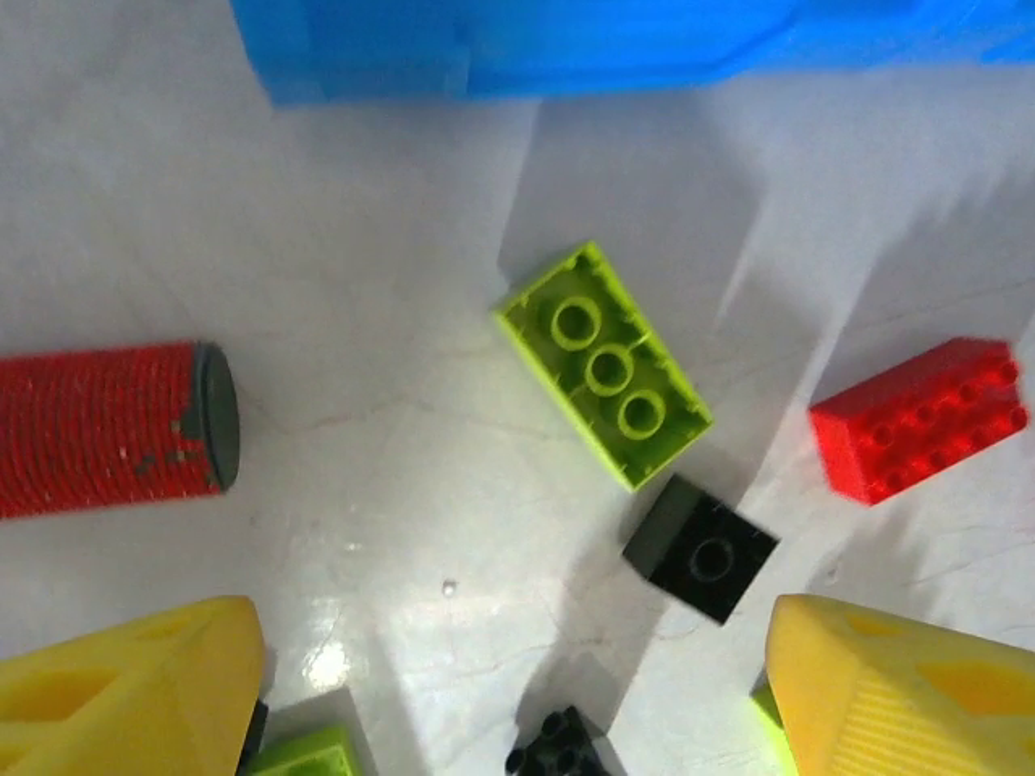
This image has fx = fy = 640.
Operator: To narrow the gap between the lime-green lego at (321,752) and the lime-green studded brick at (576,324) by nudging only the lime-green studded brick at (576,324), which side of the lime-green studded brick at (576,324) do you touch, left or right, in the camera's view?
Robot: right
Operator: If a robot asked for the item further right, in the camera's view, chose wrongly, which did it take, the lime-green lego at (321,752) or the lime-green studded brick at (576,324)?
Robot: the lime-green lego
